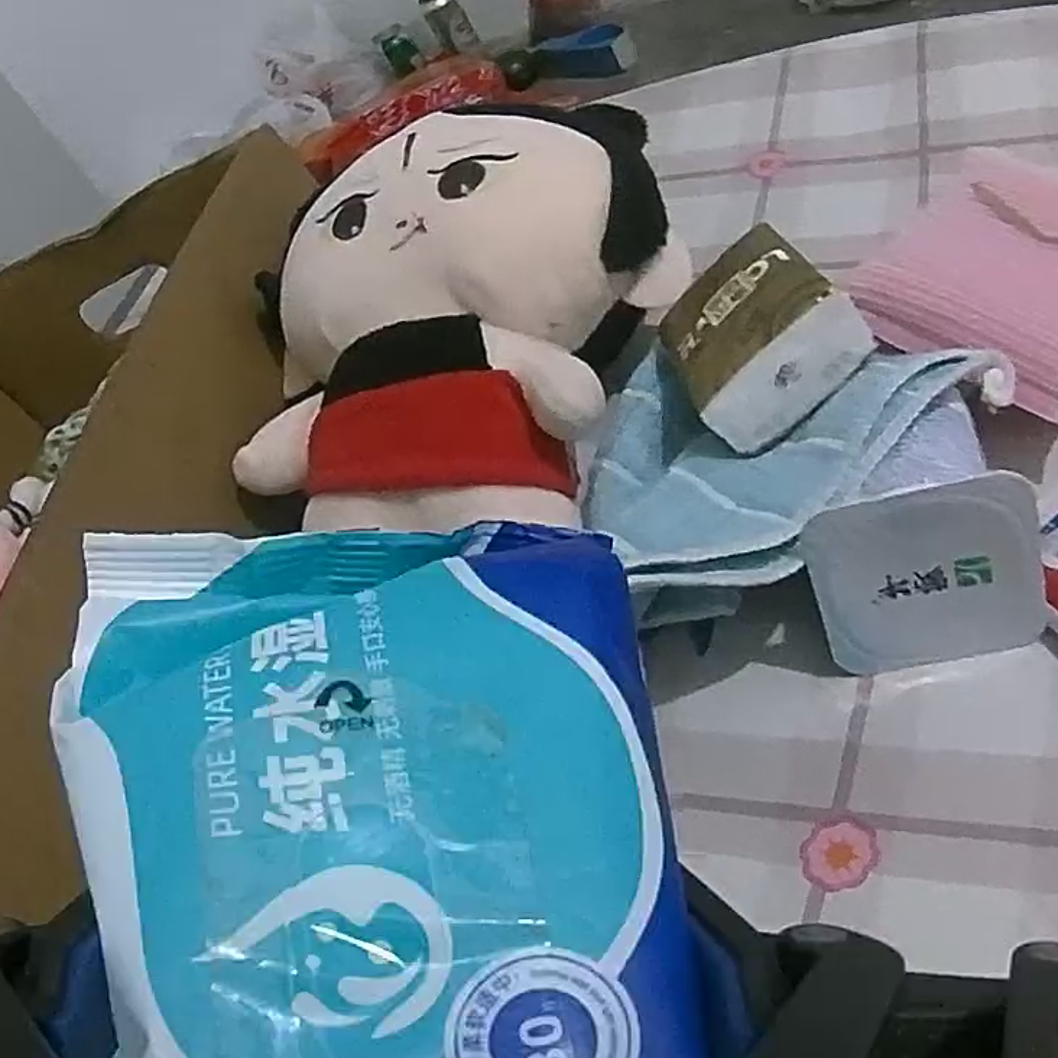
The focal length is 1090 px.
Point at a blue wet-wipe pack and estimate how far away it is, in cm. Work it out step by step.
Location: (363, 784)
Edge pixels: (88, 868), (671, 854)
Size in pixels = sqrt((671 - 88)^2 + (868 - 854)^2) = 583 px
Physical size ≈ 6.3 cm
Depth = focal length * physical size / size in pixels = 1090 * 6.3 / 583 = 11.8 cm
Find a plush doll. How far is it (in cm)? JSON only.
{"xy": [458, 288], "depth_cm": 34.9}
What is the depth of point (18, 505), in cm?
58.4
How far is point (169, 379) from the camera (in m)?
0.393
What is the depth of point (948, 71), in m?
0.410
